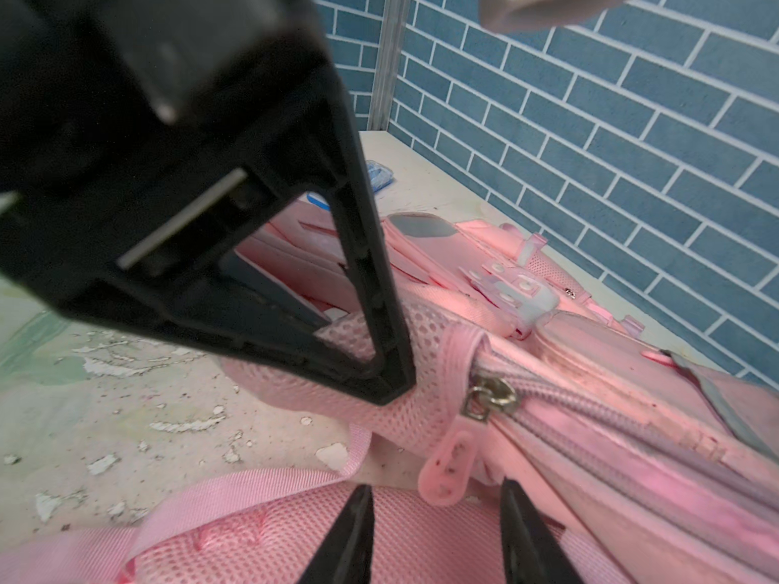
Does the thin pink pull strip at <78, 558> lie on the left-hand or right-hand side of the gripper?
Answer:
Left.
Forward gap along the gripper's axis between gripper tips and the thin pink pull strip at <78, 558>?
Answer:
The thin pink pull strip at <78, 558> is 0.035 m ahead.
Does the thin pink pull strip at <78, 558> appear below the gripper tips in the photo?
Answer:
Yes.
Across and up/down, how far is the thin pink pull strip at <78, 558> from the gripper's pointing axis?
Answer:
The in-plane displacement from the gripper axis to the thin pink pull strip at <78, 558> amounts to 0.170 m to the left and 0.088 m down.
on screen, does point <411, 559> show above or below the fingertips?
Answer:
In the picture, point <411, 559> is below the fingertips.
